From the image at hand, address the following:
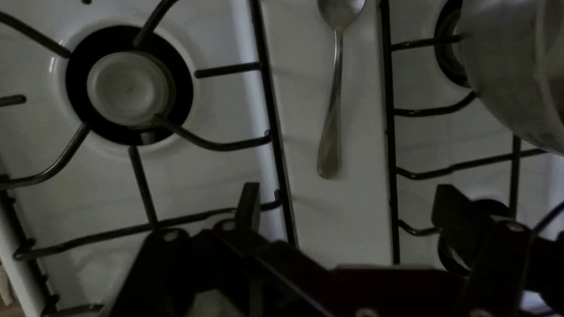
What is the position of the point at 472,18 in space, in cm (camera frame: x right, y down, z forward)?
(12.5, -9.4, 21.5)

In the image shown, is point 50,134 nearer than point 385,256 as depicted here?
Yes

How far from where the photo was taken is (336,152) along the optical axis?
29.9 cm

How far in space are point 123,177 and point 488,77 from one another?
30.1 cm

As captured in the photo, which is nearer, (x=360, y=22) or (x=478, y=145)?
(x=360, y=22)

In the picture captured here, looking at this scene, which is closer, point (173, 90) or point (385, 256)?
point (173, 90)

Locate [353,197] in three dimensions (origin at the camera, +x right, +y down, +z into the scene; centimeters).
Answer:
(6.7, 3.7, 31.4)

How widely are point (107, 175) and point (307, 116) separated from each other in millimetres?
187

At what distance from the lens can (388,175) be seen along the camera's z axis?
0.318 m

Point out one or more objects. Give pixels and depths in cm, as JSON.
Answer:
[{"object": "silver spoon", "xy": [335, 84], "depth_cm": 28.2}]

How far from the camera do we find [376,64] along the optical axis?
285mm

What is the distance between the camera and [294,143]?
0.290 meters

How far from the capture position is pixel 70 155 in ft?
0.772

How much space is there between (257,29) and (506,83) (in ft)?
0.594

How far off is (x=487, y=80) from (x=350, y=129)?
112 mm

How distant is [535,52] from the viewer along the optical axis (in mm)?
180

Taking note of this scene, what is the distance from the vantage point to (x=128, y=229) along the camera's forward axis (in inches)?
10.50

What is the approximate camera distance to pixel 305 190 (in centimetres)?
30.4
